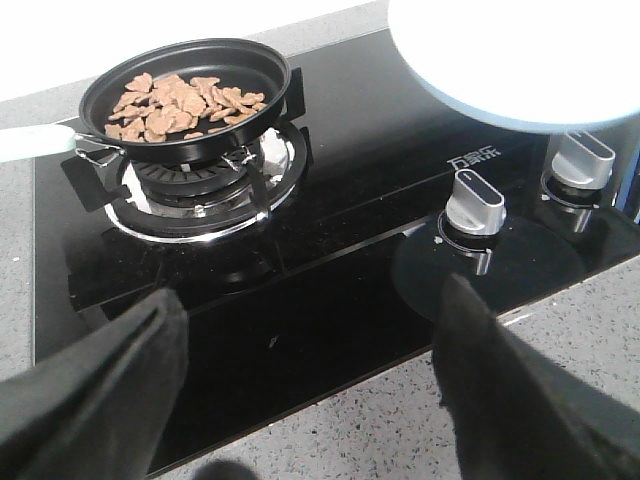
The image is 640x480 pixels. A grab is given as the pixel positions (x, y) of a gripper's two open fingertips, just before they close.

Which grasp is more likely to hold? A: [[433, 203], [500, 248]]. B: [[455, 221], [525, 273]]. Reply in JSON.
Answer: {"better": "A", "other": "finger_hits_object"}

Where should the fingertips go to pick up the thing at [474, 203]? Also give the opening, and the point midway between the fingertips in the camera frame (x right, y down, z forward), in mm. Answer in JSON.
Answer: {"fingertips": [[447, 193], [502, 244]], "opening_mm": 62, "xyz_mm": [112, 0, 359]}

